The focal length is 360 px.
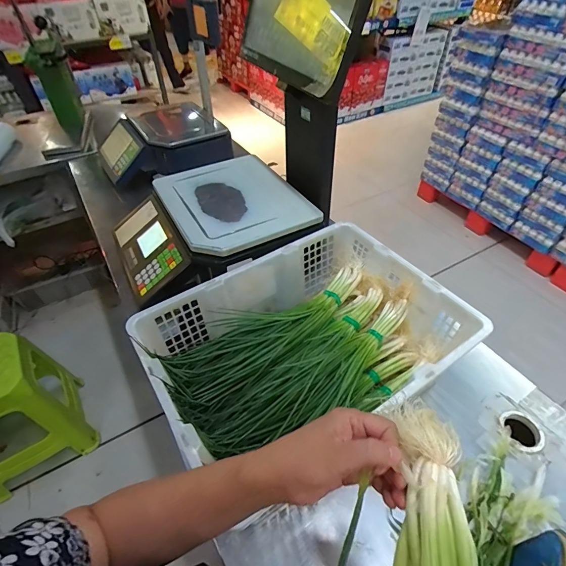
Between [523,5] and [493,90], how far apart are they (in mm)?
350

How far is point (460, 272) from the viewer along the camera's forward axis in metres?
2.140

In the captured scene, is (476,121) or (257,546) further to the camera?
(476,121)

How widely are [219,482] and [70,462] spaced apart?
1.327 metres

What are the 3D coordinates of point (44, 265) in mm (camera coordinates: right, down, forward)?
(-1240, -93, 1853)

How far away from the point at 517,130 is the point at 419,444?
2134mm

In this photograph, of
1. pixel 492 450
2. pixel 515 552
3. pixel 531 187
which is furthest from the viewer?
pixel 531 187

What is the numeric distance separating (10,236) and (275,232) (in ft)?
3.604

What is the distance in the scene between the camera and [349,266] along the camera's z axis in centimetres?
72.7

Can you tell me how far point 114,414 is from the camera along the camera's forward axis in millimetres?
1608

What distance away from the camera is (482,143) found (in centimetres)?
202.9

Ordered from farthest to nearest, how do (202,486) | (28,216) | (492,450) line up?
(28,216), (492,450), (202,486)

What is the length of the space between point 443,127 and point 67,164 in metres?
2.057

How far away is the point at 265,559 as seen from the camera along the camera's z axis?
48.0 cm

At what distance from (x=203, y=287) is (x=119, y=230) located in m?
0.379

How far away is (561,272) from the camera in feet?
6.294

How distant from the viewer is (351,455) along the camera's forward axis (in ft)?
0.875

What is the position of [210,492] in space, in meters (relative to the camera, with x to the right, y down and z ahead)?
(-0.061, 0.177, 0.300)

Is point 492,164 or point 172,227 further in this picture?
point 492,164

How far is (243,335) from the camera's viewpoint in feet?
2.021

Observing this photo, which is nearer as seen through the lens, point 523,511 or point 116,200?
point 523,511

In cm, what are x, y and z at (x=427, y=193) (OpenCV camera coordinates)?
(103.1, -64.1, 254.3)

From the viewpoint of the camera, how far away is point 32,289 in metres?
1.654
